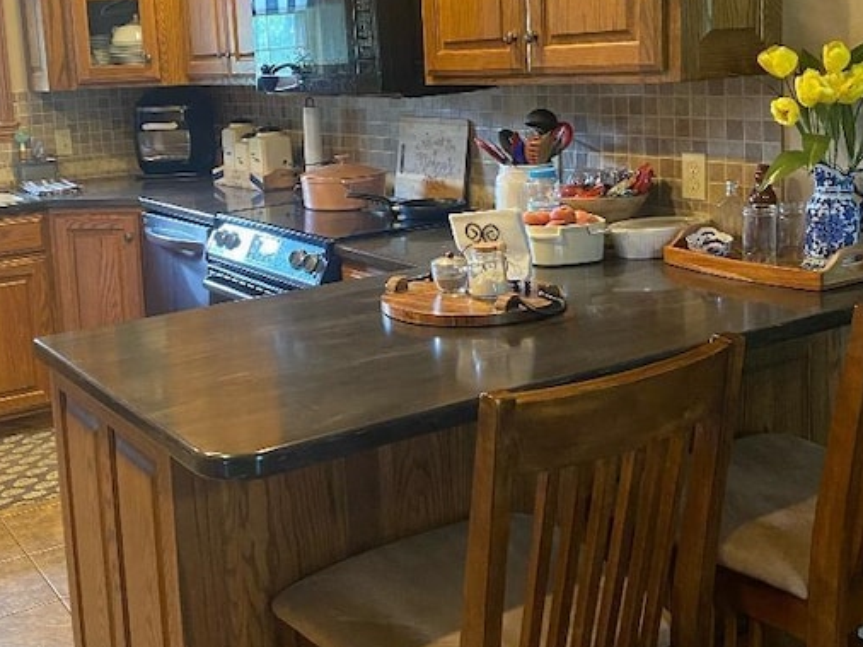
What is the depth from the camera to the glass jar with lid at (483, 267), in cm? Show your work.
Opposite edges: (488, 241), (488, 300)
True size parallel to the image plane: about 11.8 cm
Size in pixels = 300 - 241 = 59 px
Focal length: about 1110 px
Distance = focal length * true size / size in pixels = 1110 * 11.8 / 59 = 222.0 cm
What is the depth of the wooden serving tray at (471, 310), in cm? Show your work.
Opposite edges: (381, 299), (565, 310)
True size parallel to the image plane: about 35.1 cm
Size in pixels = sqrt((565 - 381)^2 + (310 - 299)^2) = 184 px
Distance = focal length * true size / size in pixels = 1110 * 35.1 / 184 = 211.7 cm
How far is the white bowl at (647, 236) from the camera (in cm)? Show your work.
Opposite edges: (607, 236), (688, 226)
True size parallel to the image plane: about 19.0 cm
Size in pixels = sqrt((688 - 607)^2 + (236 - 226)^2) = 82 px
Distance = focal length * true size / size in pixels = 1110 * 19.0 / 82 = 257.2 cm
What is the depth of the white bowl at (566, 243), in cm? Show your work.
Opposite edges: (528, 247), (605, 243)
True size parallel to the image plane: about 17.9 cm
Size in pixels = sqrt((605 - 528)^2 + (247 - 243)^2) = 77 px
Distance = focal length * true size / size in pixels = 1110 * 17.9 / 77 = 258.0 cm
